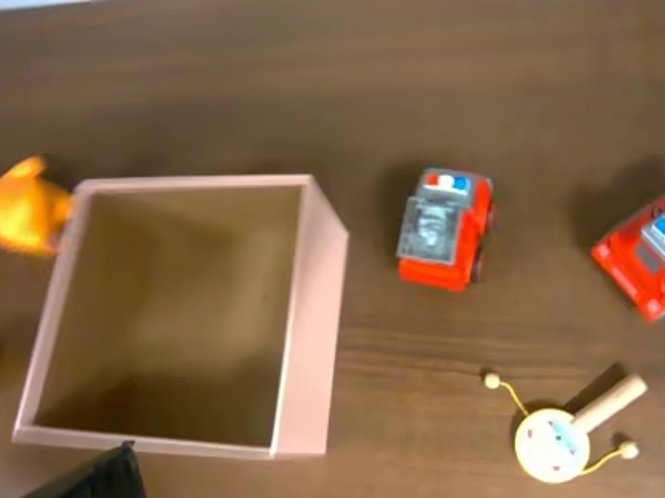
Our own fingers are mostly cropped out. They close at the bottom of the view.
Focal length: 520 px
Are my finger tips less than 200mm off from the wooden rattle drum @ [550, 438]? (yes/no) No.
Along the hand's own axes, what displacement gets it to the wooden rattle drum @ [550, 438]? 111mm right, 179mm down, 217mm forward.
